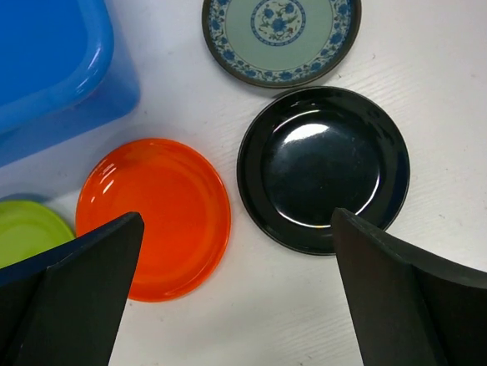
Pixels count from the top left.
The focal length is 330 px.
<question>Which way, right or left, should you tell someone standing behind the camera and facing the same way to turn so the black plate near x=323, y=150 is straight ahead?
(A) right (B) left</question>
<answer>A</answer>
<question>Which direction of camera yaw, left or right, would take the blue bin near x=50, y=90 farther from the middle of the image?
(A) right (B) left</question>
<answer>A</answer>
